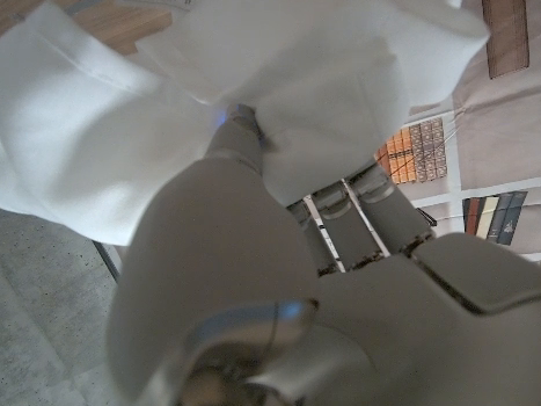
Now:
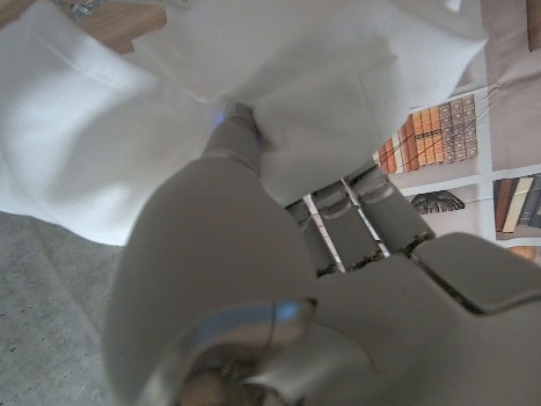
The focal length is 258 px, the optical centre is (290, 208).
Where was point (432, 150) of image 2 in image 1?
[405, 169]
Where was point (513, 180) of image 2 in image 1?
[481, 199]
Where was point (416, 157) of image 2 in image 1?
[390, 175]
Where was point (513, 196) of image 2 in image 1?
[481, 214]
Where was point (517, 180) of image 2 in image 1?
[484, 199]
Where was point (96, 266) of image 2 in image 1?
[62, 286]
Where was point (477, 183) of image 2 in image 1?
[448, 202]
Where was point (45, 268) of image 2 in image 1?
[2, 291]
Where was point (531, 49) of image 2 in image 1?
[491, 77]
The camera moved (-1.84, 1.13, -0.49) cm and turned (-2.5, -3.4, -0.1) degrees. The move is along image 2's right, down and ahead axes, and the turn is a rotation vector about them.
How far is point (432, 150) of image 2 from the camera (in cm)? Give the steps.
Match in image 1: (405, 169)
Lens distortion: small
Corrected for the turn = (405, 169) rotated by (2.5, 3.4, 0.1) degrees = (425, 156)
Parallax in x = 425 - 432 = -7 px, too small to triangulate
Depth: about 50.9 cm
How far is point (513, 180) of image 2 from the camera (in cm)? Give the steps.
Match in image 1: (481, 199)
Lens distortion: small
Corrected for the turn = (481, 199) rotated by (2.5, 3.4, 0.1) degrees = (506, 187)
Parallax in x = 506 - 513 = -7 px, too small to triangulate
Depth: about 47.8 cm
